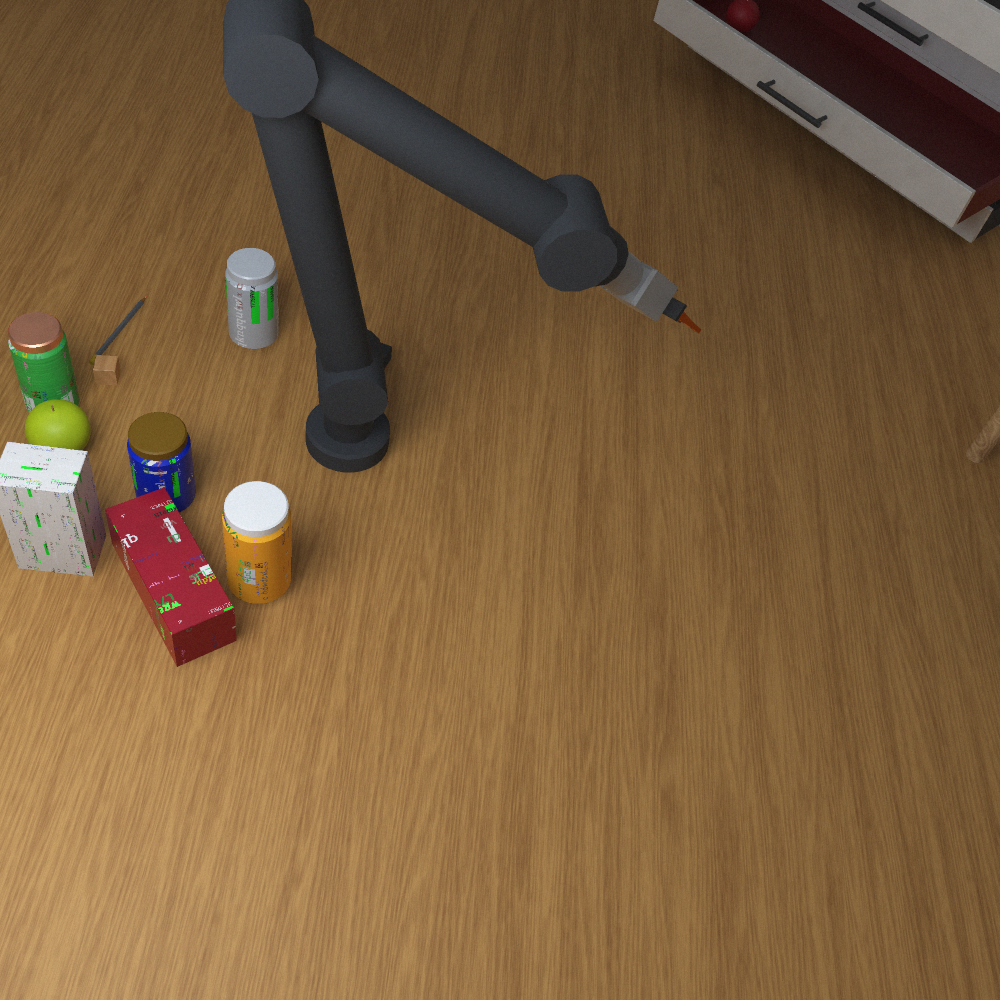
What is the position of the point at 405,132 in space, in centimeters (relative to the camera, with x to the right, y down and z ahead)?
(-9.1, -35.3, 106.4)

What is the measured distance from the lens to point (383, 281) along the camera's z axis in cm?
169.7

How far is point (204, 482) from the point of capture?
55.70 inches

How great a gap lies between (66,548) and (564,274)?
641 millimetres

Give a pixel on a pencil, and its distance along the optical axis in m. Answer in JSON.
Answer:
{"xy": [117, 330], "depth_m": 1.543}

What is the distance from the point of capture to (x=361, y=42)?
2096 mm

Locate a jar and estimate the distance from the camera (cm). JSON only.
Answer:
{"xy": [257, 542], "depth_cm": 121.4}

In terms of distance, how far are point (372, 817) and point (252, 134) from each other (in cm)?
121.5

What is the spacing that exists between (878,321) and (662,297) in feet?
2.228

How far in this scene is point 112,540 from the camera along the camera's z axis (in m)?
1.323

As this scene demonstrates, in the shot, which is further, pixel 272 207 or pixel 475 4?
pixel 475 4

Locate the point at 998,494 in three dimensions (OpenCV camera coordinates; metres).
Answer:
(0.725, -0.008, 1.612)

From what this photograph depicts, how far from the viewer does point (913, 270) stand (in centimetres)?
191.3

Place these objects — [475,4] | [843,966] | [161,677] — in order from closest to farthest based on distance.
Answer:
[843,966] < [161,677] < [475,4]

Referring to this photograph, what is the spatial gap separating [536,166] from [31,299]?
2.850 ft

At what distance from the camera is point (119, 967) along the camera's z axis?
1.053m

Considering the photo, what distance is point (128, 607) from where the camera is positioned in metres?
1.289

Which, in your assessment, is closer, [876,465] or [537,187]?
[537,187]

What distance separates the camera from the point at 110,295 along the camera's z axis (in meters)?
1.593
